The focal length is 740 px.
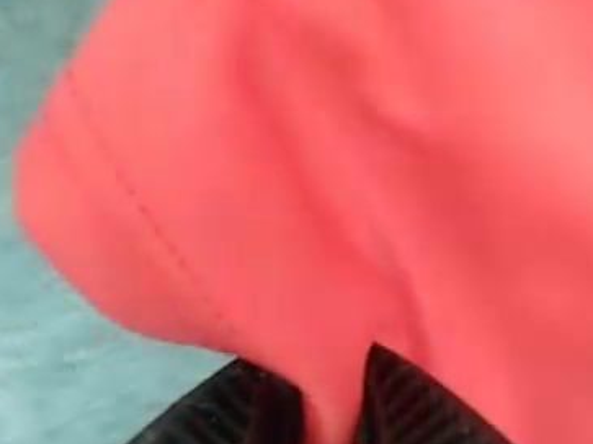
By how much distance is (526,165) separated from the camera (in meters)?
0.14

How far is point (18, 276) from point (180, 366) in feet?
0.14

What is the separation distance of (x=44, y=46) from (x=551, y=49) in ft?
0.32

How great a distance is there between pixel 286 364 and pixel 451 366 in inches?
2.11

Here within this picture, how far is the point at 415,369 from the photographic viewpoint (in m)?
0.12

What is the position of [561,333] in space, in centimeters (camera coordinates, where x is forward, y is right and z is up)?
(16.1, 5.9, -2.5)

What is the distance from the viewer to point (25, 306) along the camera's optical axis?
187 mm

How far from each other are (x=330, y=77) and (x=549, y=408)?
92 mm

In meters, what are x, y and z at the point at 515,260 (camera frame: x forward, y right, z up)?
(0.155, 0.047, -0.008)

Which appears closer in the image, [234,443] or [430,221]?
[234,443]

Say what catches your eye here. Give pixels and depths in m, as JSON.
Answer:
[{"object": "red shirt", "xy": [508, 121], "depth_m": 0.140}]

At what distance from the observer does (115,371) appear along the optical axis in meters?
0.19

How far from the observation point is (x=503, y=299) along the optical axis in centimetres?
16.0

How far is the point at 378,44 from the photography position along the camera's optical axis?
0.14 meters

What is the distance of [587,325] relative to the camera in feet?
0.52

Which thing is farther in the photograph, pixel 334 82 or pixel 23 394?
pixel 23 394

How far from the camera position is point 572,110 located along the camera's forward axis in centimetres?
13.8
